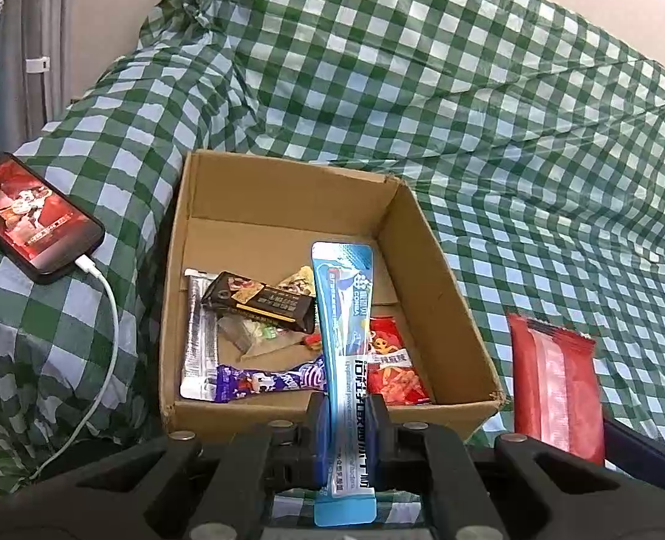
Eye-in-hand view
direct distance the sofa at (483,90)–the charging phone at (27,216):
78.3 cm
distance the point at (519,44) to the point at (580,34):
15.5 cm
the sofa at (483,90) distance from viewpoint:
79.0 cm
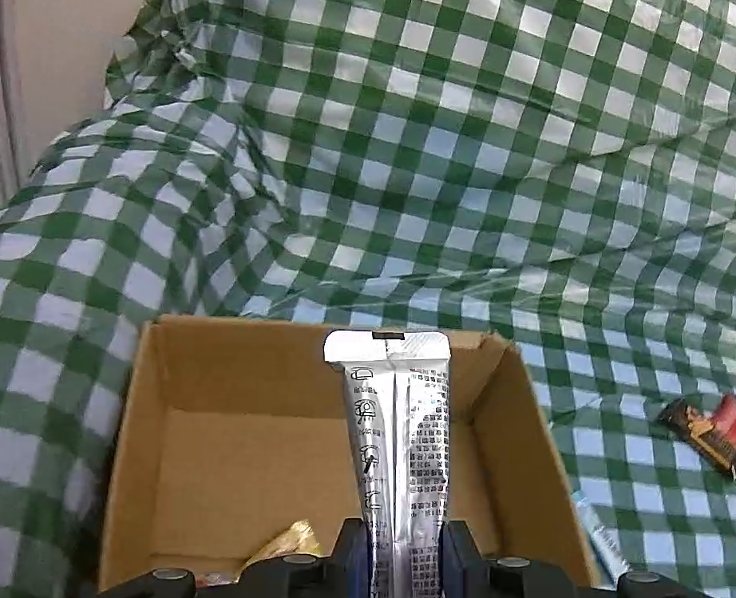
direct distance the point at (384,403)–the long silver snack bar at (393,440):
1.1 cm
distance the point at (267,378) to the point at (202,146):
26.6 cm
the long silver snack bar at (393,440) distance from viewpoint:
15.9 cm
